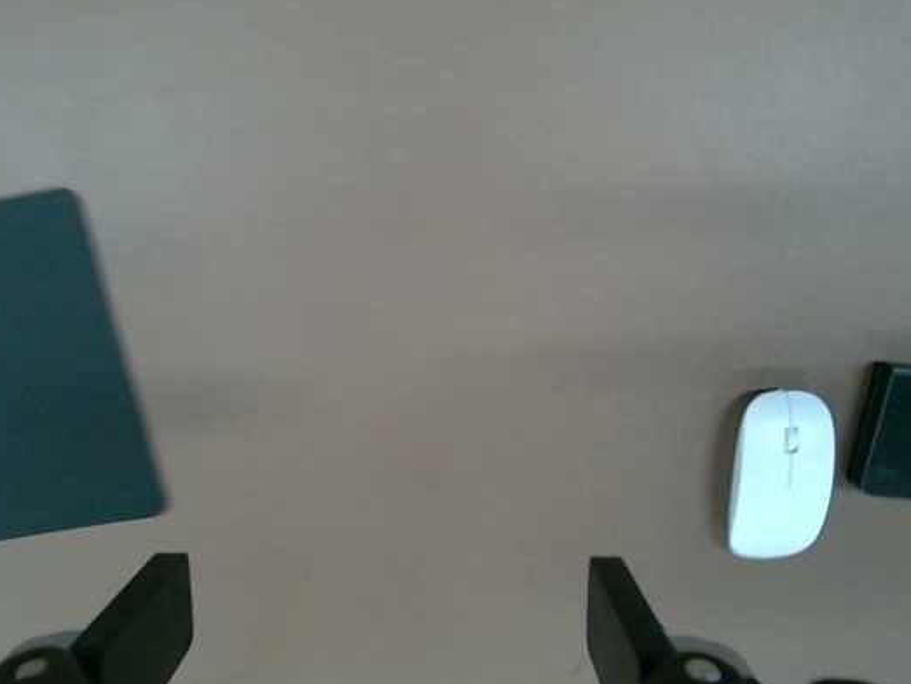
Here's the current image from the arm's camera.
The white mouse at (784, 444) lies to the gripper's right.
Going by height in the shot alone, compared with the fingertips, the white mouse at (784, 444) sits higher.
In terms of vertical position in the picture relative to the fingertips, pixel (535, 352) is further up.
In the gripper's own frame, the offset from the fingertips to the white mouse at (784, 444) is 22.0 cm to the right, 2.2 cm down and 23.5 cm forward.
